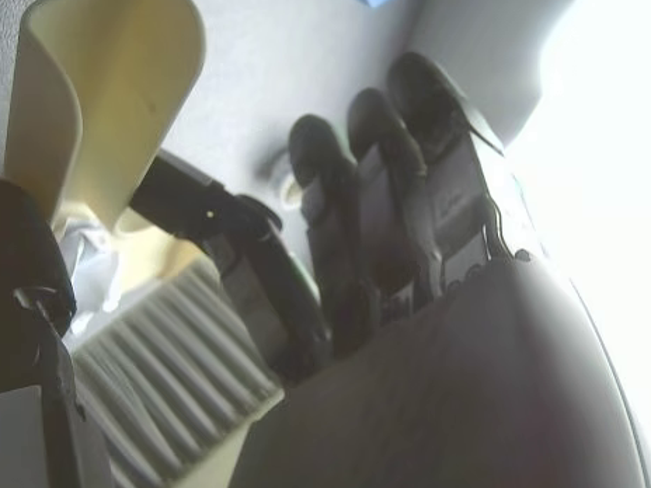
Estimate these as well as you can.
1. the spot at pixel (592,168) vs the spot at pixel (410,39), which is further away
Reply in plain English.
The spot at pixel (410,39) is farther.
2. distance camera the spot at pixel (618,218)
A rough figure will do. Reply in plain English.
It's roughly 0.30 meters from the lens.
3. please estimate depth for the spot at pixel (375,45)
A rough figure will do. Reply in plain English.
About 0.30 meters from the camera.
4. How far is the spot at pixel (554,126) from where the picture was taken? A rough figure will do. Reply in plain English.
Estimated at 0.29 meters.
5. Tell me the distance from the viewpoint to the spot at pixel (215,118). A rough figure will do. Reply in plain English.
Roughly 0.23 meters from the viewpoint.
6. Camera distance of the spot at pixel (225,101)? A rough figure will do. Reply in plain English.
About 0.23 meters.
